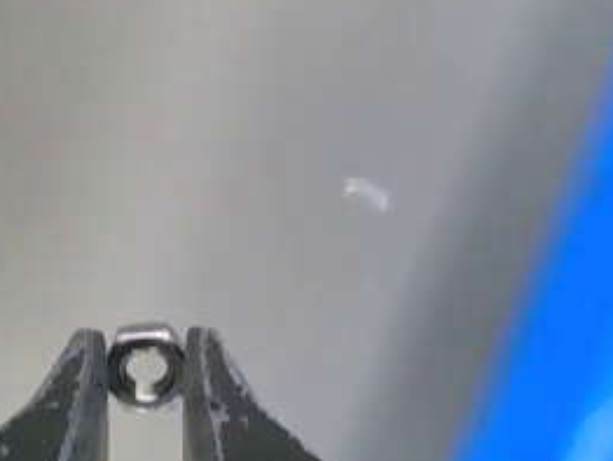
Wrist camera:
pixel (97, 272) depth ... 29.1 cm
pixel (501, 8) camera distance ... 30.3 cm
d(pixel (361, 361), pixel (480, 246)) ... 5.3 cm
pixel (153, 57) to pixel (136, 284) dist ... 7.3 cm
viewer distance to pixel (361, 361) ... 30.4 cm
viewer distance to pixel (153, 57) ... 29.0 cm
